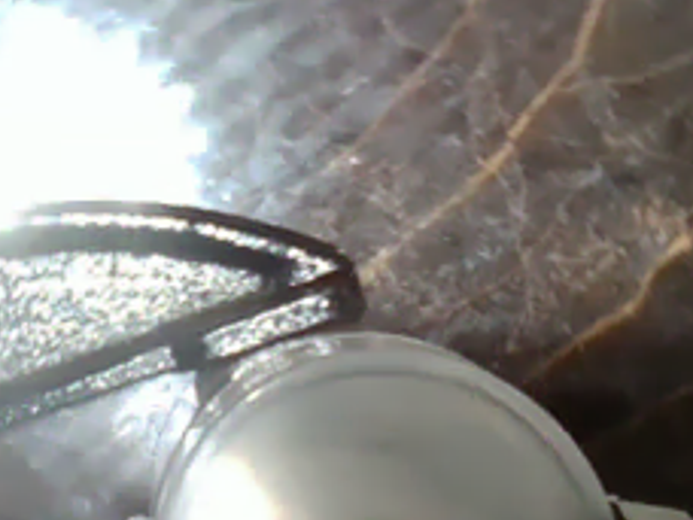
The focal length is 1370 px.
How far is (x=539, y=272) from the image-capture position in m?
0.279

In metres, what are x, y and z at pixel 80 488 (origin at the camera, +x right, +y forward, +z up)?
(-0.052, 0.267, -0.045)

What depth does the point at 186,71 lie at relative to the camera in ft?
0.888

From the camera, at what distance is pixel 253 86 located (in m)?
0.272

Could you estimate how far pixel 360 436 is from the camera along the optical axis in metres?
0.204

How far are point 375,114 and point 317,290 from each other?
0.138 feet

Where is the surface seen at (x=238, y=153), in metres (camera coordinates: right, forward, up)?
(-0.021, 0.272, 0.021)

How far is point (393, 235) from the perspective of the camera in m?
0.276

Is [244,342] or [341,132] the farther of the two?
[341,132]

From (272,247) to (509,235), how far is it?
51mm

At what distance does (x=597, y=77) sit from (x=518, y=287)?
4.4 cm

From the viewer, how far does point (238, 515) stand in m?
0.204

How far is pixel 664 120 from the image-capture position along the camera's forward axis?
0.282 m

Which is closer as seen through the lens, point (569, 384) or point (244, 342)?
point (244, 342)

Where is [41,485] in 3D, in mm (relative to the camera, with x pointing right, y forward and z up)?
(-60, 266, -44)

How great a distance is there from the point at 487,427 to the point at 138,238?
0.081m

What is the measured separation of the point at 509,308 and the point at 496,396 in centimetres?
7.2

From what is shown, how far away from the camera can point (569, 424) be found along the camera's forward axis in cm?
28.1

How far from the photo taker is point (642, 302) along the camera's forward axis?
28.2cm

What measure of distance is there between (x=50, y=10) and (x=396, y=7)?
69 millimetres
